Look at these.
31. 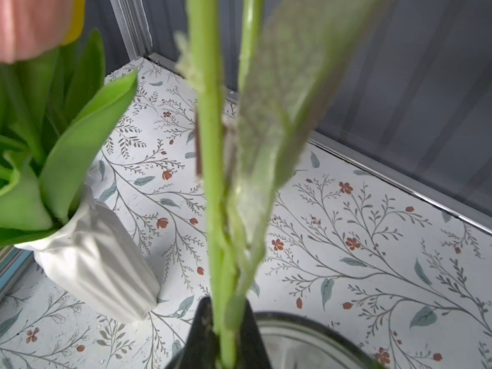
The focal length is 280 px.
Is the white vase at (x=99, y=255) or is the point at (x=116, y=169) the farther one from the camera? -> point at (x=116, y=169)
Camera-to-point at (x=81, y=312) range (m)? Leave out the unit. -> 0.312
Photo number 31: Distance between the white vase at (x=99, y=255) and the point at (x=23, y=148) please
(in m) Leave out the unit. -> 0.101
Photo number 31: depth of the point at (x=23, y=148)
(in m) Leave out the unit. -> 0.109
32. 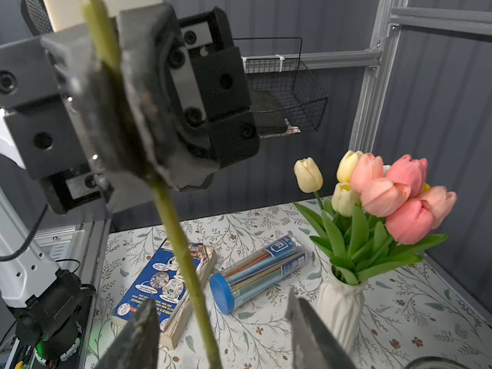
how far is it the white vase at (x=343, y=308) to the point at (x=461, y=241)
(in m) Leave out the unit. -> 0.371
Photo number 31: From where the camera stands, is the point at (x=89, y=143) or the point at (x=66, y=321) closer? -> point at (x=89, y=143)
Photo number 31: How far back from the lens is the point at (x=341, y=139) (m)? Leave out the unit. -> 0.448
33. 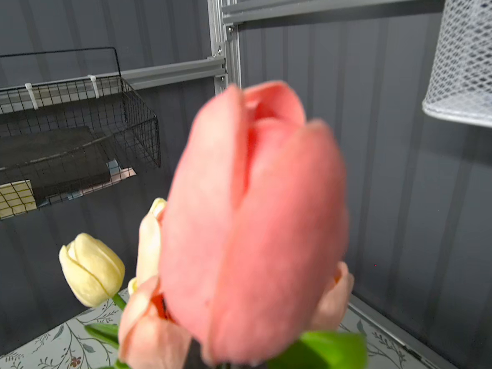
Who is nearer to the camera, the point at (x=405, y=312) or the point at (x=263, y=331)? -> point at (x=263, y=331)
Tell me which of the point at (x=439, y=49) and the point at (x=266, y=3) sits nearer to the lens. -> point at (x=439, y=49)
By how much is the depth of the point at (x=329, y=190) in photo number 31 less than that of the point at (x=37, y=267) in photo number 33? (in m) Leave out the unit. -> 0.093
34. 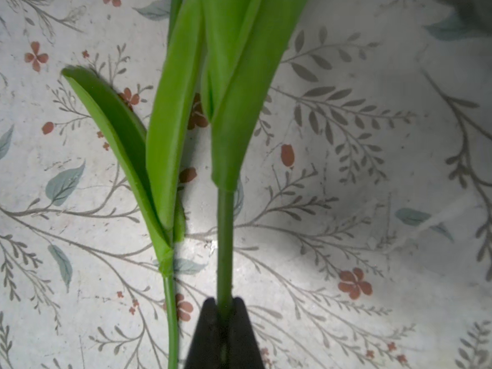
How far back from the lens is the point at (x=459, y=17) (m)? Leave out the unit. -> 0.108
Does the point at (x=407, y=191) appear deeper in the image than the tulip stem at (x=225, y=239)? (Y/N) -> Y
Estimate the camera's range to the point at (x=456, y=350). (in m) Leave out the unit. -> 0.135
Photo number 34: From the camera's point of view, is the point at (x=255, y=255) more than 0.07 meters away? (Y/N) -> Y
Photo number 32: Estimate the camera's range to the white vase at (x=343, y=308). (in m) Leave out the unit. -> 0.410
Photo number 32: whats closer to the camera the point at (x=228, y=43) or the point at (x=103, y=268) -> point at (x=228, y=43)
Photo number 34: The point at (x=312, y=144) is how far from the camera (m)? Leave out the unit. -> 0.126
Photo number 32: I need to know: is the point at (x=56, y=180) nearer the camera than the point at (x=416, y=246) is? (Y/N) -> Y
